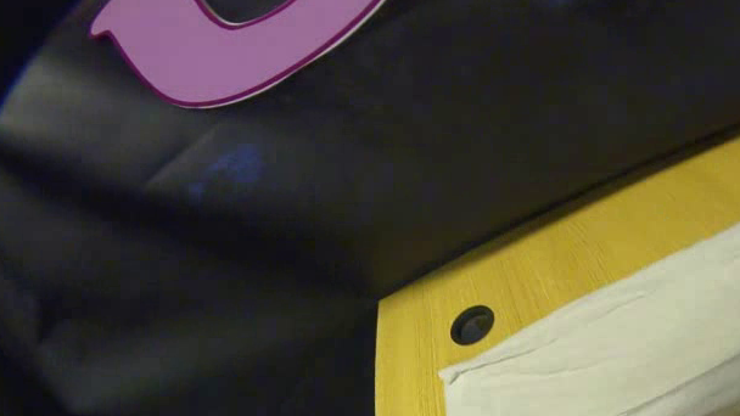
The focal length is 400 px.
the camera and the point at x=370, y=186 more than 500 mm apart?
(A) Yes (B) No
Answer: B
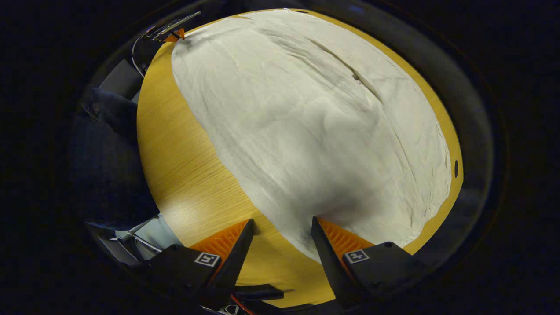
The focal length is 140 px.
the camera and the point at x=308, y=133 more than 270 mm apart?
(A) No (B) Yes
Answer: A
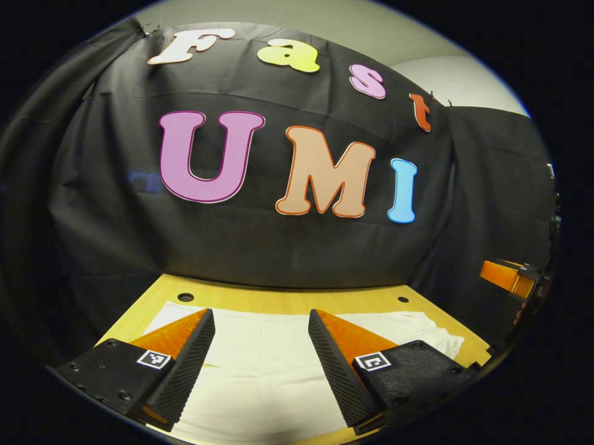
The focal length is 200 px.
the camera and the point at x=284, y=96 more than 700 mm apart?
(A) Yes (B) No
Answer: B
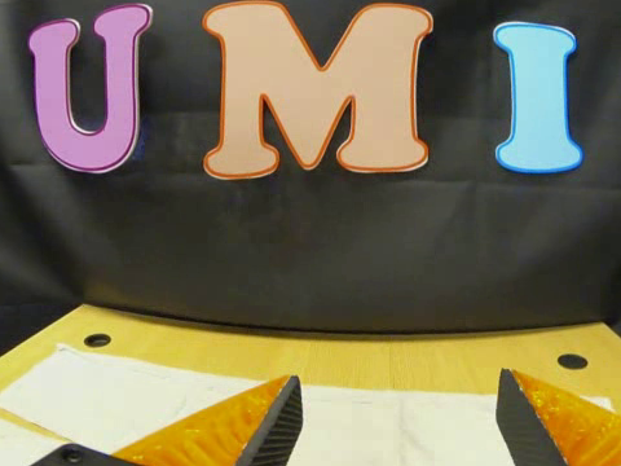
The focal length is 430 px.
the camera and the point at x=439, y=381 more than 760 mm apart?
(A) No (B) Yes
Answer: A
